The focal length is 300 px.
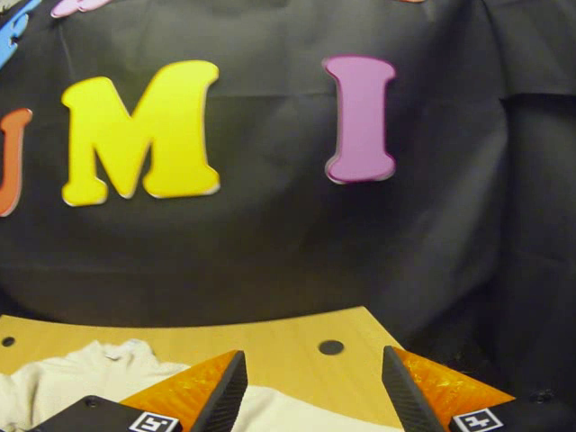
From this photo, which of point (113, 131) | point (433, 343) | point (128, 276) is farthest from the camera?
point (433, 343)

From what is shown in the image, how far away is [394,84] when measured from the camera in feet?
1.887

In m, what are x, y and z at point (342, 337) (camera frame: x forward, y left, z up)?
(0.577, -0.116, -0.303)

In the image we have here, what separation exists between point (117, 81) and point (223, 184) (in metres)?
0.372

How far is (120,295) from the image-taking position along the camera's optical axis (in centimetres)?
59.4

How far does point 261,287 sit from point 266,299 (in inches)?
1.55

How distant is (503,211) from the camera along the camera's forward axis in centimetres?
60.1

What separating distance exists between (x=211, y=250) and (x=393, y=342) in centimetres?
44.9

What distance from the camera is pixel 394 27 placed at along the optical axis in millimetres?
541

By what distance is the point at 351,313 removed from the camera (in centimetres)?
67.8

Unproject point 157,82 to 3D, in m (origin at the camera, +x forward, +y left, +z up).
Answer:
(0.504, 0.283, 0.318)

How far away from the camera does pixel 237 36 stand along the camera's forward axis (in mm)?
519

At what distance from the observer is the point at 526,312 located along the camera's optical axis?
0.478 metres

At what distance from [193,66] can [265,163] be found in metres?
0.293

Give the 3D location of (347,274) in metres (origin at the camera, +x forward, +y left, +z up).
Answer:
(0.672, -0.143, -0.162)

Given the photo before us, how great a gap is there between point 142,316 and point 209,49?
718 millimetres

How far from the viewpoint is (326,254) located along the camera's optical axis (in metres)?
0.649

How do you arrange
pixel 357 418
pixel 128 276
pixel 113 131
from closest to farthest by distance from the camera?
1. pixel 357 418
2. pixel 113 131
3. pixel 128 276

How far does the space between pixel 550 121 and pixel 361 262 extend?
0.611 metres

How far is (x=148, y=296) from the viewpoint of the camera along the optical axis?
60.6cm

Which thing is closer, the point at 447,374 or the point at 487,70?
the point at 447,374

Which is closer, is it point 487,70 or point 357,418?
point 357,418

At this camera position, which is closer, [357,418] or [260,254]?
[357,418]
